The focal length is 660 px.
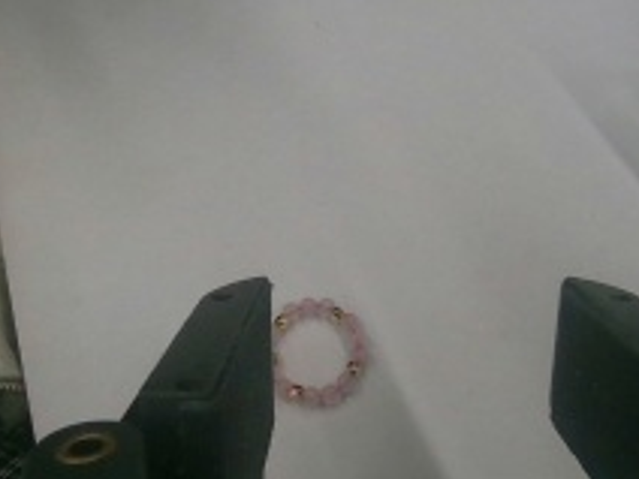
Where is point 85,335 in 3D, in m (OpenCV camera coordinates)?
(-0.059, 0.025, 0.167)

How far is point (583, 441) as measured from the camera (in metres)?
0.084

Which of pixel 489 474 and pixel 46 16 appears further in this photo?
pixel 46 16

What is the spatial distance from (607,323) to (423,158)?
0.364 feet

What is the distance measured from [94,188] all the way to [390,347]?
3.85 inches

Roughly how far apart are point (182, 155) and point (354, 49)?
0.064 meters

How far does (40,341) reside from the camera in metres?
0.168

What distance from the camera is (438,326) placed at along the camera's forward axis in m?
0.158

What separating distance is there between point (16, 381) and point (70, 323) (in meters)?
0.027

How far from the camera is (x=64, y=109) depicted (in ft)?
0.686

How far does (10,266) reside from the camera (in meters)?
0.181

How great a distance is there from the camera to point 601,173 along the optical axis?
17.7 cm

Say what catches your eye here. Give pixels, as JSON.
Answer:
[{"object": "ring", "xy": [317, 356]}]

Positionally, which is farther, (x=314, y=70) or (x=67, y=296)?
(x=314, y=70)

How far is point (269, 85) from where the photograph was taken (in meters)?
0.206

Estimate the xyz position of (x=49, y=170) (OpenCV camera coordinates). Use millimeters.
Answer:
(-79, -20, 197)

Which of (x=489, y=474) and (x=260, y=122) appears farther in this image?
(x=260, y=122)

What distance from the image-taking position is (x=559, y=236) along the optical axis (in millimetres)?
168
